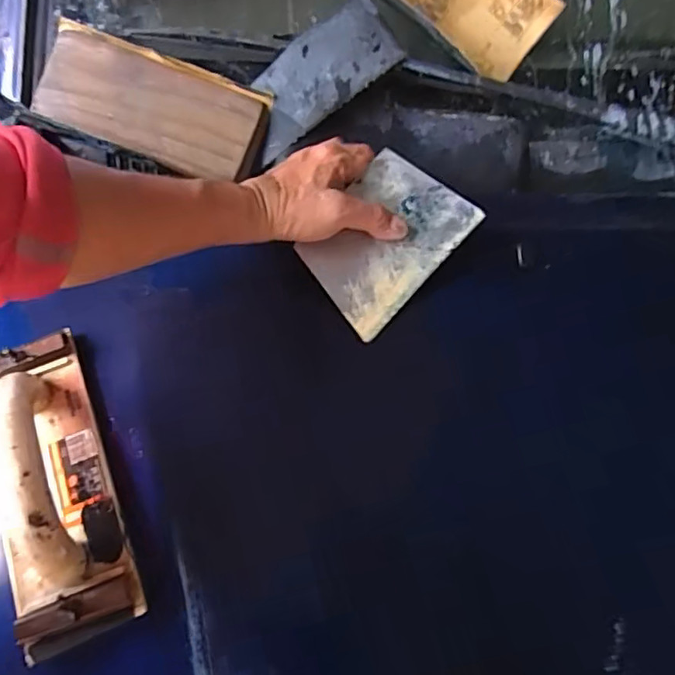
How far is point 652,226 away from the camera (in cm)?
58.4

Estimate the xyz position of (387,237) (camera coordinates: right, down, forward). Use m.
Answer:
(0.040, -0.082, 0.493)

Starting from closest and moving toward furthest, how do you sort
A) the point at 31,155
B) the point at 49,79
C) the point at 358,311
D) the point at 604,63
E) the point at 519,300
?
the point at 31,155
the point at 358,311
the point at 519,300
the point at 49,79
the point at 604,63

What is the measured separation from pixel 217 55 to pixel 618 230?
1.423 ft

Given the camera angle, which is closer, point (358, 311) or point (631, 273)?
point (358, 311)

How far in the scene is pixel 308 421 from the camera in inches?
21.38

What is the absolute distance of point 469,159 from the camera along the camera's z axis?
645 mm

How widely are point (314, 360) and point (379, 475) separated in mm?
124

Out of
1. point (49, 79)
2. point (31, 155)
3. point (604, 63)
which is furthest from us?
point (604, 63)

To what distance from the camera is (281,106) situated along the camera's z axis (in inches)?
24.02

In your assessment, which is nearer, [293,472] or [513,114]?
[293,472]

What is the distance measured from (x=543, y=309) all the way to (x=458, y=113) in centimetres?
23.8

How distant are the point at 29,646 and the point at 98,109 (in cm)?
49.6

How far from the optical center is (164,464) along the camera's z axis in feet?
1.674

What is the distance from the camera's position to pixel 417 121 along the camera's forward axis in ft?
2.098

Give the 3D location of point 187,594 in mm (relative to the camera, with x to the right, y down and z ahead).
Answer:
(-102, 174, 383)

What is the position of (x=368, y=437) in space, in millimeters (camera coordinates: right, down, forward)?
(28, 94, 550)

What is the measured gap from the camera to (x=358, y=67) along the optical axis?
1.948 feet

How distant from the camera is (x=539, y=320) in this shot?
54.4 cm

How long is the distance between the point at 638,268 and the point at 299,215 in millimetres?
314

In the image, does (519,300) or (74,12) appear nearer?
(519,300)

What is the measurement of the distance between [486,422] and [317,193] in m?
0.266

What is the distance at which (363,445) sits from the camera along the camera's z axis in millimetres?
549
